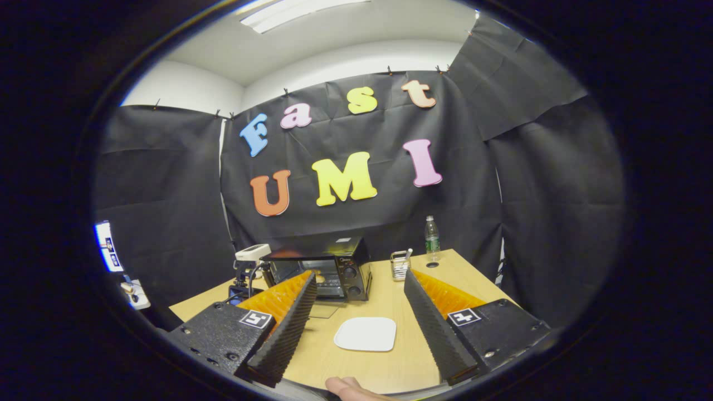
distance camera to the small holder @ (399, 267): 64 cm.
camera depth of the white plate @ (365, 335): 32 cm.
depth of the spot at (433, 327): 7 cm.
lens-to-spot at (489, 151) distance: 82 cm.
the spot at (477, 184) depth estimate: 87 cm.
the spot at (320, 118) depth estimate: 108 cm.
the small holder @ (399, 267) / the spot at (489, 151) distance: 92 cm.
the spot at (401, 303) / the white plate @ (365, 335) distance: 18 cm.
